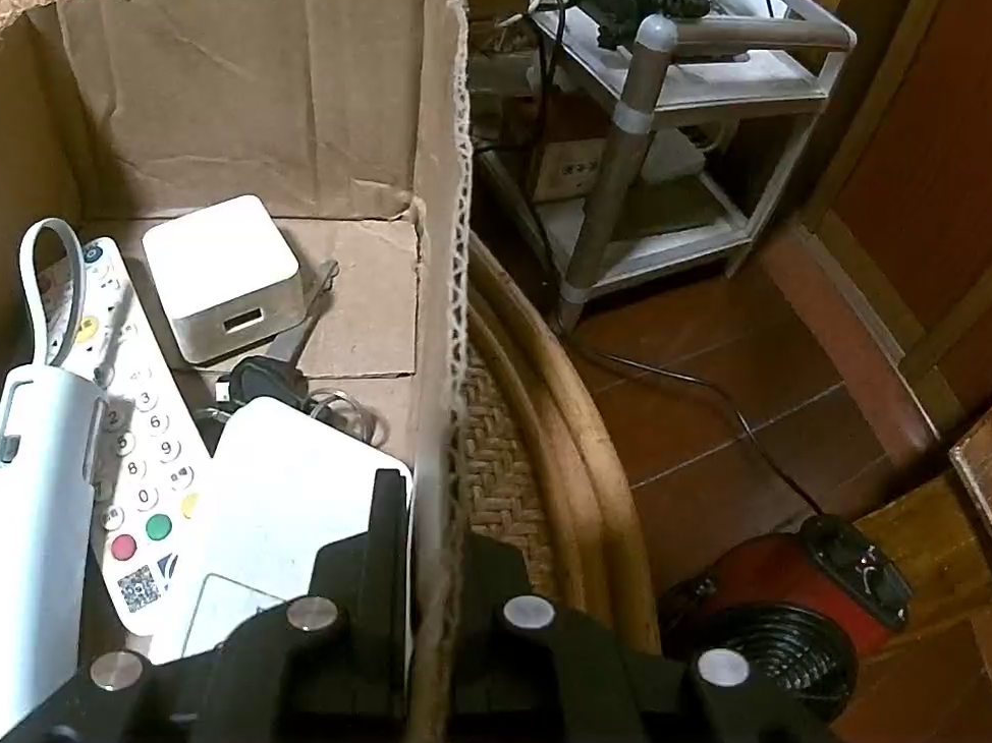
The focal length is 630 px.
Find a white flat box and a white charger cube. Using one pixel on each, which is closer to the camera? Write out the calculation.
White flat box: pixel (275, 519), depth: about 13.9 cm
White charger cube: pixel (224, 275), depth: about 19.5 cm
Compare the depths: 13.9 < 19.5
Closer: white flat box
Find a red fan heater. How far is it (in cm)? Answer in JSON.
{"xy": [794, 621], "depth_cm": 40.0}
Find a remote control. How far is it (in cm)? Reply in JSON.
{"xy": [143, 448], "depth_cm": 16.4}
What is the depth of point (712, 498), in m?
0.667
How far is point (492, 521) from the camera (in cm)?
18.7
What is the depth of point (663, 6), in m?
0.444
